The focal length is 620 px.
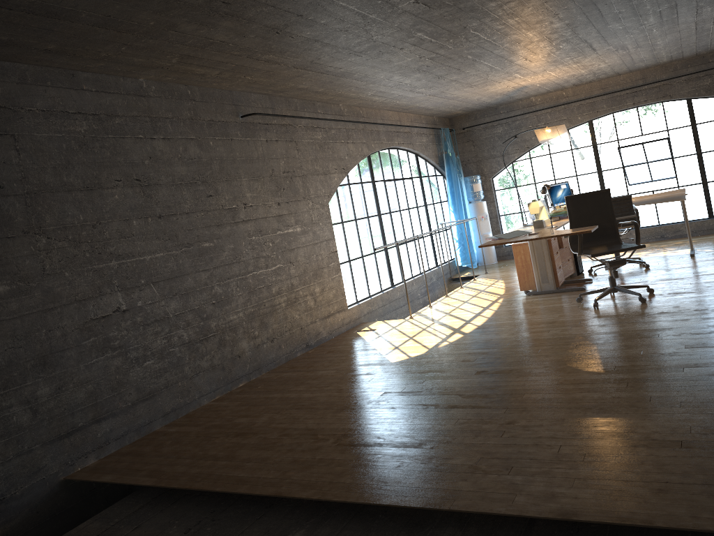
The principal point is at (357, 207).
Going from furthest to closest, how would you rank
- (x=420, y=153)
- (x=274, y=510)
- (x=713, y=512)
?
1. (x=420, y=153)
2. (x=274, y=510)
3. (x=713, y=512)

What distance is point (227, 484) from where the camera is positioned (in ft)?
10.1

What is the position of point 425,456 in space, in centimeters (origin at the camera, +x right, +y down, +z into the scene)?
(33, 120, 298)

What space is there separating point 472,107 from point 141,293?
6.68m

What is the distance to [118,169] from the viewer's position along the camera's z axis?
434 cm

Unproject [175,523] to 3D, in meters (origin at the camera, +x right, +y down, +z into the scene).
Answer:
(-0.87, 1.51, 2.95)

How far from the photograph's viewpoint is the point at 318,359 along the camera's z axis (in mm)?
5503

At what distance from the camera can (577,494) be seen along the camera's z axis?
2372mm

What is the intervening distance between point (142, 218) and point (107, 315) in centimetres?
75

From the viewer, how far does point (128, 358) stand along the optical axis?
4159 mm

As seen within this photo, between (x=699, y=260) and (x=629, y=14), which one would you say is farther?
(x=699, y=260)

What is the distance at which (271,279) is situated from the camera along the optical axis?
562cm

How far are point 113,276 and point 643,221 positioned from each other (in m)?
19.0

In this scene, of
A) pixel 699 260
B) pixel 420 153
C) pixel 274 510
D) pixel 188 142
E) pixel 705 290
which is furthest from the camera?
pixel 420 153

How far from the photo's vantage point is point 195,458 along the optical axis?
11.6ft

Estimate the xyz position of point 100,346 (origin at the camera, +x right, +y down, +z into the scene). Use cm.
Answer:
(-166, 90, 398)

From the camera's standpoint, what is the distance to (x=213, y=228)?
16.6ft

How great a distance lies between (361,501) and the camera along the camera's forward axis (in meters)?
2.64

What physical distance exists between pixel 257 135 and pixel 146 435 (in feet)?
9.18

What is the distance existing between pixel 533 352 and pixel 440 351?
806 mm

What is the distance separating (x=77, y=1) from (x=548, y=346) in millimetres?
3758

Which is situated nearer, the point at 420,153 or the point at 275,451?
the point at 275,451

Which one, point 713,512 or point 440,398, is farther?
point 440,398
